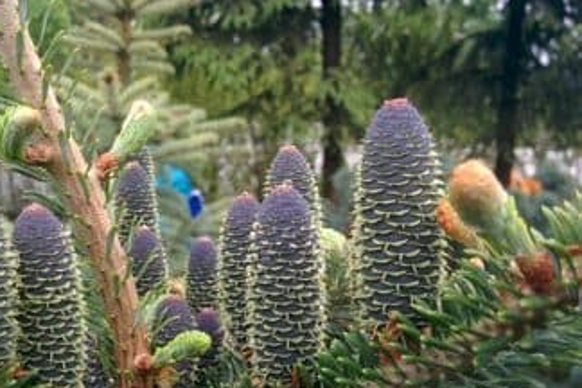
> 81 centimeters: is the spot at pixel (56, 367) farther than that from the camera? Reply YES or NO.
NO
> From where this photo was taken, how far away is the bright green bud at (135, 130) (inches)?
roughly 15.9 inches
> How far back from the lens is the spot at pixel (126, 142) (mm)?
roughly 403 millimeters
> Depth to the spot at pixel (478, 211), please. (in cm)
roughly 34.1 centimeters
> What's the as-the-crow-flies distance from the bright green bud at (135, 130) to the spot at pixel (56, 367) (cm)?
roughly 7.5 centimeters
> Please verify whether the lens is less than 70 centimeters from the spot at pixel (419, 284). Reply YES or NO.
YES
